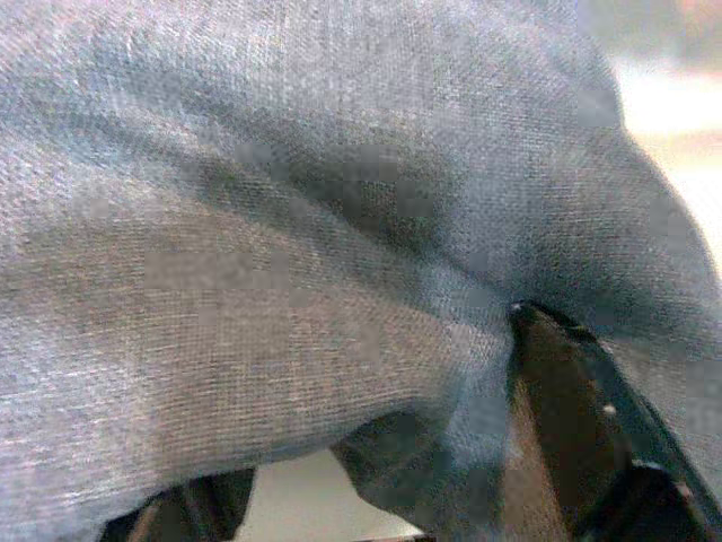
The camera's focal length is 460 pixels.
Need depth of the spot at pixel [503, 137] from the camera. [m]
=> 0.088 m
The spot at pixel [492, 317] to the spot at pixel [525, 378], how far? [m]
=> 0.015 m
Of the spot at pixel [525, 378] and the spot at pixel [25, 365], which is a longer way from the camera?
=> the spot at pixel [525, 378]
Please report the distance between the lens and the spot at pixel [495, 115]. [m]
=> 0.087 m
